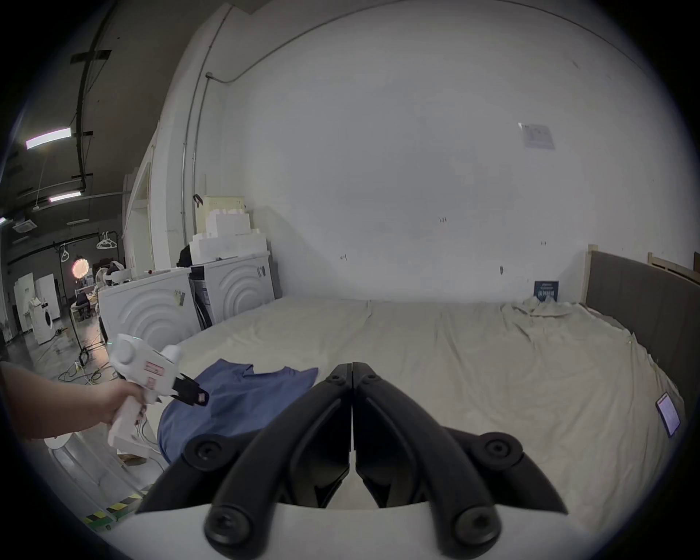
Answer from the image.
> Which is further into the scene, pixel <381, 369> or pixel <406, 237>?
Pixel <406, 237>.
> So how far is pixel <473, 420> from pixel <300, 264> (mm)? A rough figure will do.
Roughly 1449 millimeters.
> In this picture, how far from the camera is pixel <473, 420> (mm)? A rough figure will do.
Roughly 321 millimeters.
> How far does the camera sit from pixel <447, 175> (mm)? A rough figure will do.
Roughly 978 millimeters.
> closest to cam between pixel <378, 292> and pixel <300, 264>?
Pixel <378, 292>.
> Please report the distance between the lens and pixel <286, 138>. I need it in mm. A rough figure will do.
Roughly 1372 millimeters.
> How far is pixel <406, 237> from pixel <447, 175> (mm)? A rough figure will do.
Roughly 431 millimeters.
